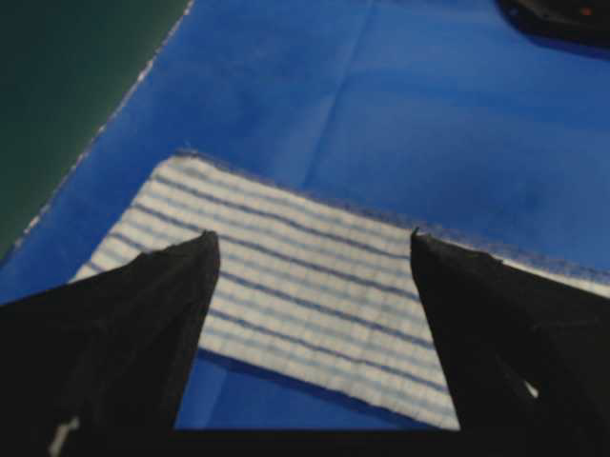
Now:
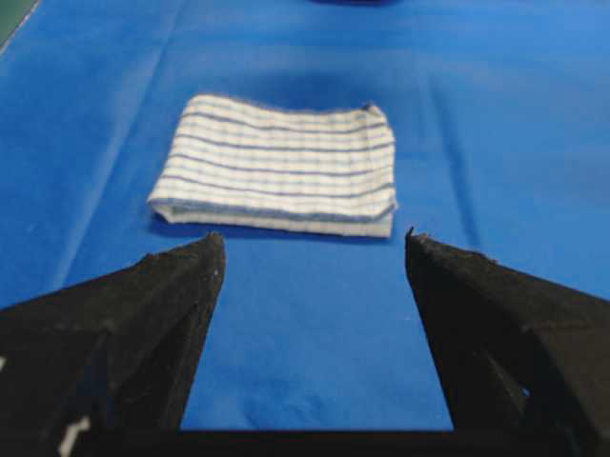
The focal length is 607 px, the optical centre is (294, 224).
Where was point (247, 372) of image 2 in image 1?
out of view
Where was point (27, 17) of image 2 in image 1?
[178, 23]
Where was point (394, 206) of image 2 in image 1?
out of view
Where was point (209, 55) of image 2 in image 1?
[395, 112]
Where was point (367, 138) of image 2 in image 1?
hidden
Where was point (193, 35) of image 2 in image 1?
[377, 75]
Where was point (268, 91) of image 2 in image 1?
[471, 186]
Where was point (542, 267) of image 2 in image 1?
out of view
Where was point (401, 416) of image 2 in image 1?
out of view
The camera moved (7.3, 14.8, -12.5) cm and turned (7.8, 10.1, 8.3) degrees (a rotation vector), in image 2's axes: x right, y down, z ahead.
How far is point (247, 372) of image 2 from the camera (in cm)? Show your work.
Same point in image 1: out of view, so can't triangulate
Depth by eye ≈ 36.5 cm
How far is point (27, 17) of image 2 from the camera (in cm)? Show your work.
Same point in image 1: (178, 23)
Lens distortion: small
Without the rotation = (178, 23) rotated by (-7.8, -10.1, -8.3) degrees = (45, 130)
Parallax in y = 130 - 17 = 113 px
Pixels from centre = 130 - 224 = -94 px
Depth = (focal length * move down - pixels from centre * move ahead) / parallax = (607 * 14.8 - (-94) * (-12.5)) / 113 = (8983.6 - 1175) / 113 = 7808.6 / 113 = 69.1 cm
